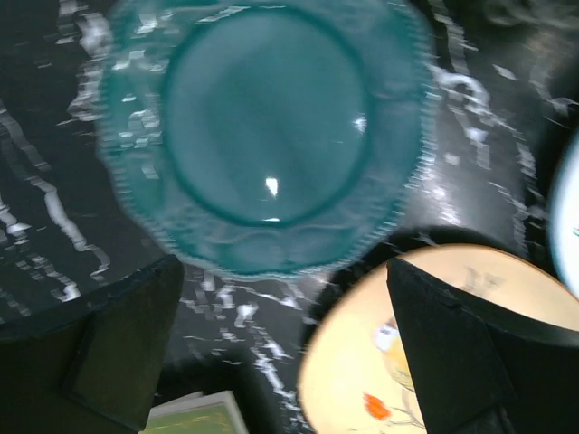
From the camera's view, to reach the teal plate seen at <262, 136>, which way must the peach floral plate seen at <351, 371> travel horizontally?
left
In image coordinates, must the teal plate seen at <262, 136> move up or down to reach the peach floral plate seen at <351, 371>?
down
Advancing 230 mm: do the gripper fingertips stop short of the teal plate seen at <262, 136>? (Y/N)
N
